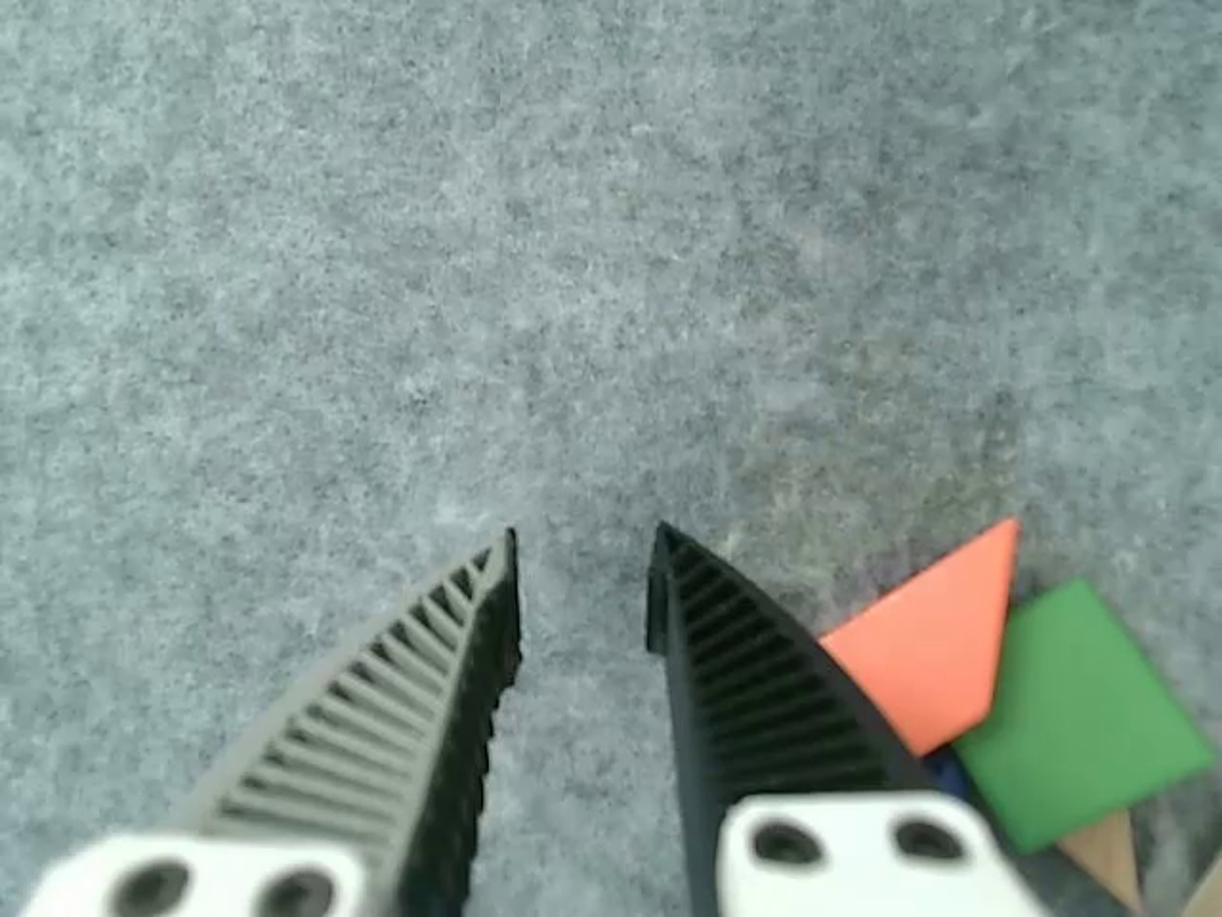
**narrower than 1.7 cm, the green square at <1083, 734>? Reply YES or NO.**
NO

**Give me the depth of the small tan triangle at <1100, 849>. I need it in centimeters.**
Roughly 15.2 cm from the viewpoint.

**Estimate the distance between the camera and the green square at <1083, 734>. I need it in centimeters.**
14.5 cm, roughly.

